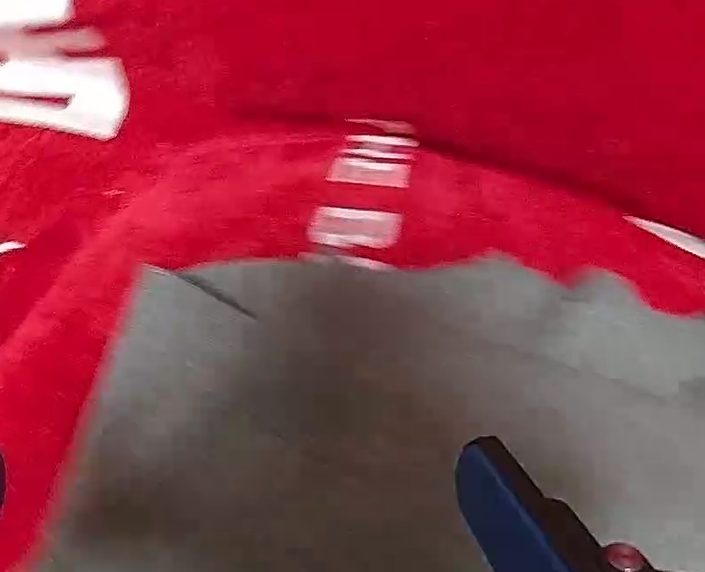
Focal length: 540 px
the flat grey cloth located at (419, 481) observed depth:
16.9 centimetres.
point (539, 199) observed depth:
28.7 centimetres.
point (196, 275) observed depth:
22.0 centimetres.
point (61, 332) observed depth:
21.9 centimetres.
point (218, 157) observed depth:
30.8 centimetres.
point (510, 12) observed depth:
21.0 centimetres.
